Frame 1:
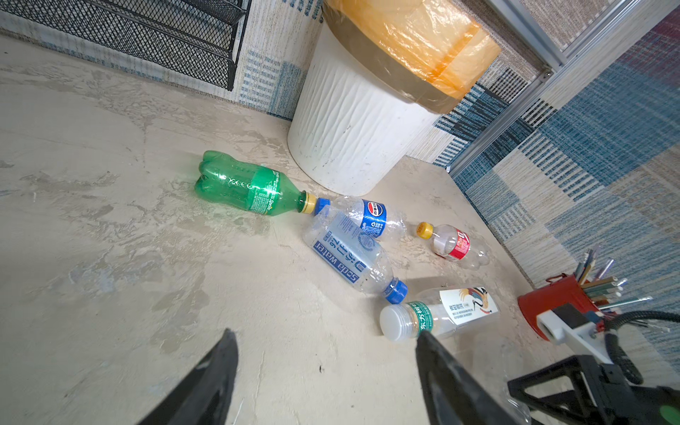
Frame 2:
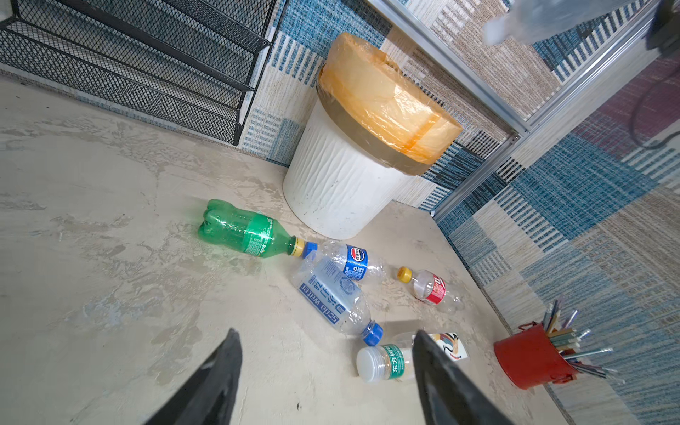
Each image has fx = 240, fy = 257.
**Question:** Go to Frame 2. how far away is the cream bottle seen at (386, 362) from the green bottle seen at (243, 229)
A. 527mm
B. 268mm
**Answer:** B

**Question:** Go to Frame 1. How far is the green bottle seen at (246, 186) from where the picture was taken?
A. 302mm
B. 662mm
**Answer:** A

